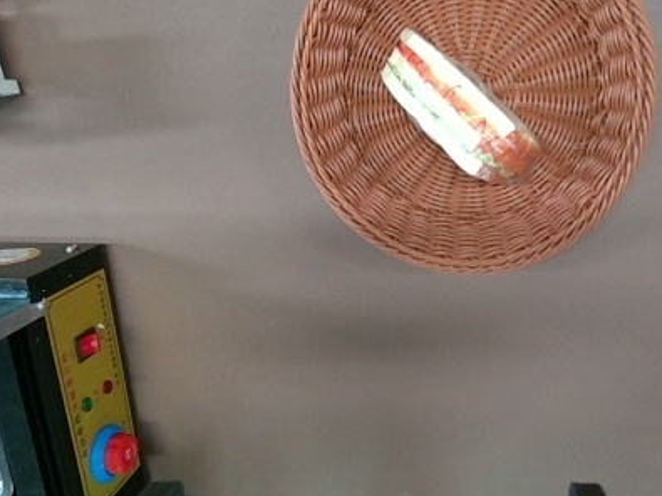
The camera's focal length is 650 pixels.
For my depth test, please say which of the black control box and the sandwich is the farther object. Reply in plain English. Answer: Of the black control box and the sandwich, the more remote from the camera is the black control box.
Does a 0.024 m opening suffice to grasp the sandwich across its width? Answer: no
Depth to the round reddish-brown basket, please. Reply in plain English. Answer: The picture puts the round reddish-brown basket at a depth of 0.58 m.
